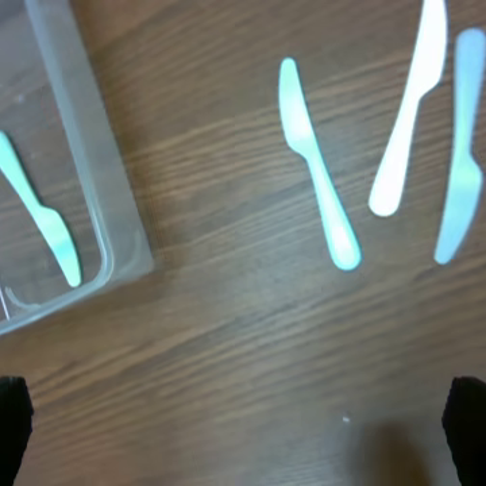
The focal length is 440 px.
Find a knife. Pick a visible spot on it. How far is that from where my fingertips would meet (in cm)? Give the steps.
Where the fingertips would meet: pixel (229, 402), depth ≈ 9.5 cm
Knife: pixel (473, 42), depth ≈ 32.3 cm
Forward = object depth − fingertip depth = 32.3 − 9.5 = 22.8 cm
Right of the fingertips ≈ 18.0 cm
Down from the fingertips ≈ -18.3 cm
Distance = √(forward² + right² + down²) = √(22.8² + 18.0² + (-18.3)²) = 34.3 cm
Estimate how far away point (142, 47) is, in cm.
39.3
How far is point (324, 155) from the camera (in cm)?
34.6
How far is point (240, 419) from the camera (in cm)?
35.0
